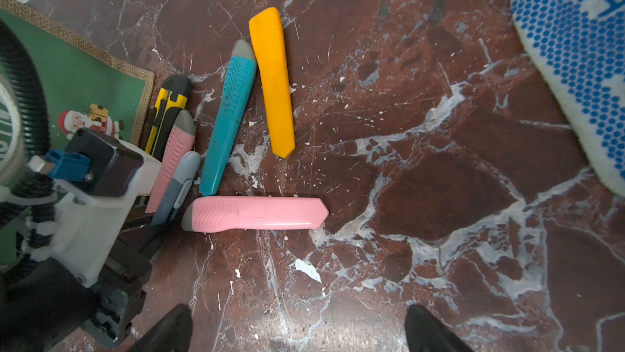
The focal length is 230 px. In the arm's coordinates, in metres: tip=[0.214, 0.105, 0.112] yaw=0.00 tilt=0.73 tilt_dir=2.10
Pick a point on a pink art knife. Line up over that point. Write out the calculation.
Pink art knife: at (215, 213)
Going straight down, the gripper lands at: (350, 267)
Offset right in the image ~ -0.130 m
Offset up in the image ~ 0.040 m
Image right, in the arm's axes = (cos(yaw), sin(yaw)) = (cos(0.00), sin(0.00)) = (1.000, 0.000)
Image up, in the arm's axes = (-sin(yaw), cos(yaw)) = (0.000, 1.000)
Move = offset right * image right + offset up * image up = -0.130 * (1.000, 0.000) + 0.040 * (0.000, 1.000) = (-0.130, 0.040) m
Goal = tip + move = (0.214, 0.105) + (-0.130, 0.040) = (0.084, 0.145) m
Distance to move = sqrt((-0.130)**2 + 0.040**2) = 0.136 m
Lined up to begin with (within 0.02 m)? 0.136 >= 0.02, so no
